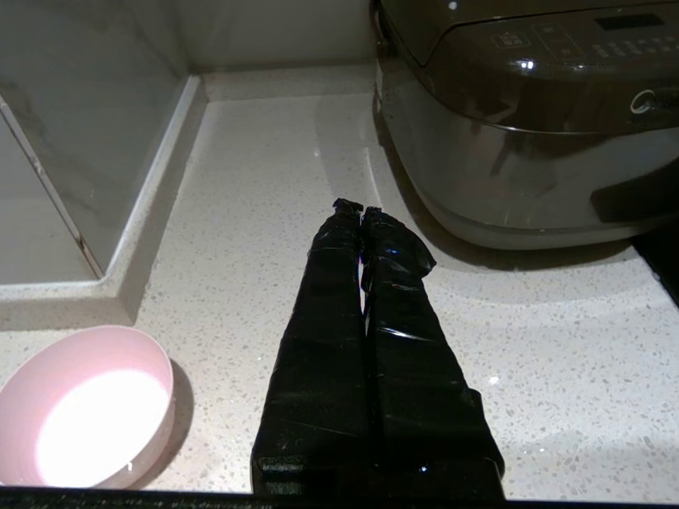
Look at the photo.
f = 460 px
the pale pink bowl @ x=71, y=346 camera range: 31.8 centimetres
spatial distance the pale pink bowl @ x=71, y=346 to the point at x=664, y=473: 39.8 centimetres
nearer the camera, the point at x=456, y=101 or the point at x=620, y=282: The point at x=456, y=101
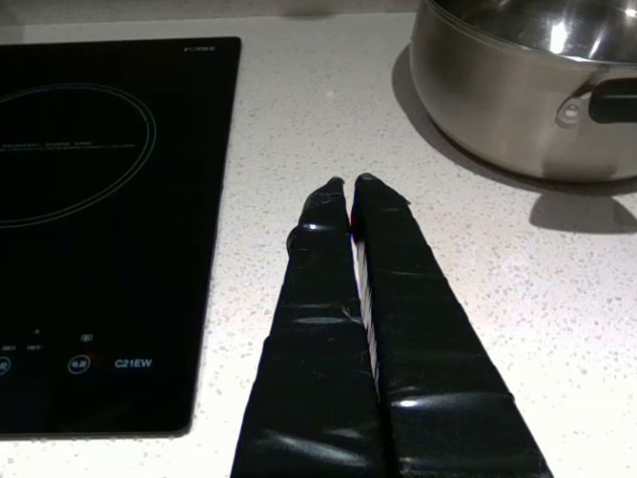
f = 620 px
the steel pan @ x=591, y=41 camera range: 53.2 centimetres
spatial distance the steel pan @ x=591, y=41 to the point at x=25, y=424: 52.1 centimetres
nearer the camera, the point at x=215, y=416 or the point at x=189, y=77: The point at x=215, y=416
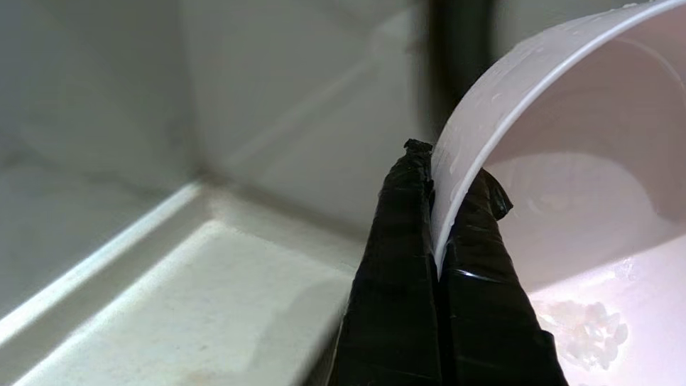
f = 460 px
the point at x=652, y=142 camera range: 14.9 centimetres
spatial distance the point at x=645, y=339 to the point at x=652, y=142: 6.7 centimetres
